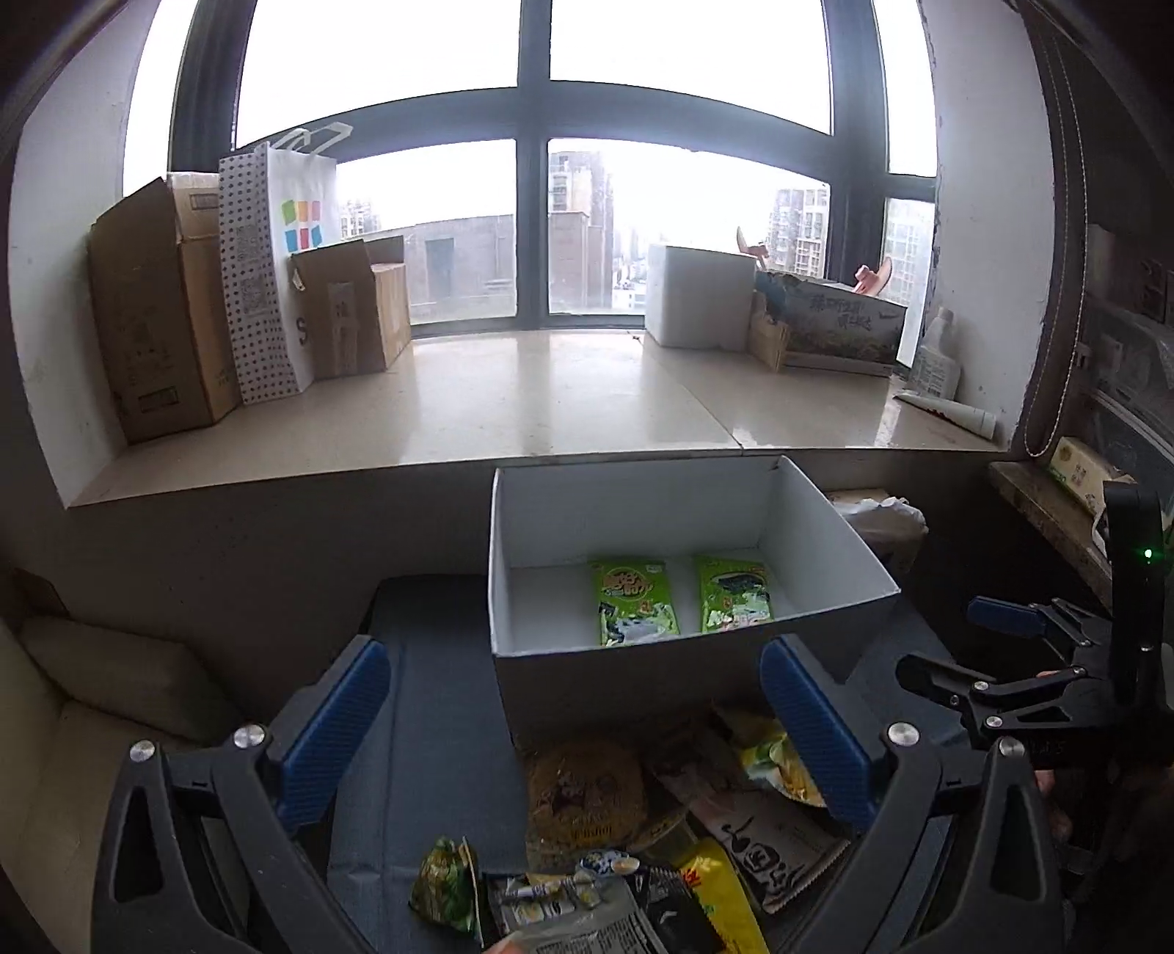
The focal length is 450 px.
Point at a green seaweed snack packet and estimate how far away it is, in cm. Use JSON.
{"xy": [633, 584], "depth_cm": 42.0}
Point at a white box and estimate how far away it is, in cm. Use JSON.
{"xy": [556, 518], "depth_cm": 43.1}
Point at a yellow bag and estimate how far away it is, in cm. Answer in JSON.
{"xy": [711, 875], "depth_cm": 18.7}
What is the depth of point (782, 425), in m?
0.475
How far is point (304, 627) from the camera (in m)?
0.471
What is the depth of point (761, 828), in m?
0.221
